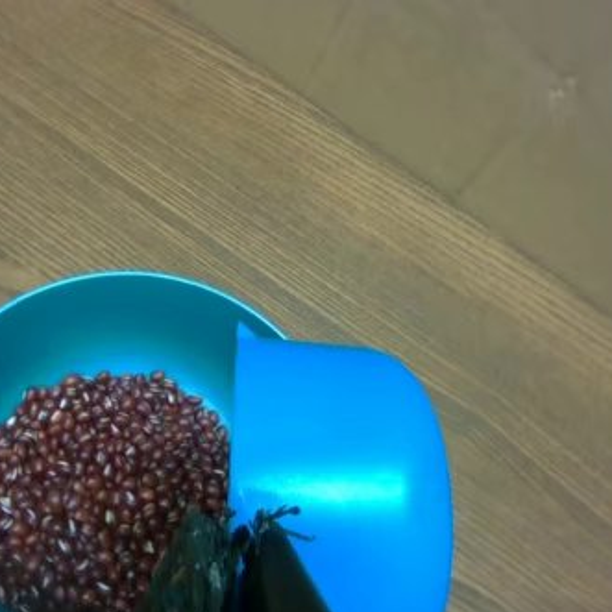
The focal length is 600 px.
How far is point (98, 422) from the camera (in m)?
0.273
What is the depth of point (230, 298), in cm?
25.8
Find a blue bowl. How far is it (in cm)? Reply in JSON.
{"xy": [119, 322], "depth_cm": 27.5}
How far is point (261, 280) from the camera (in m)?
0.396
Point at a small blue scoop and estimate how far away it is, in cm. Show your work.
Location: (337, 437)
Endpoints: (231, 491), (449, 501)
Size in pixels = √((449 − 231)² + (501 − 491)²) = 218 px
True size ≈ 4.2 cm
Depth = focal length × true size ÷ size in pixels = 600 × 4.2 ÷ 218 = 11.6 cm
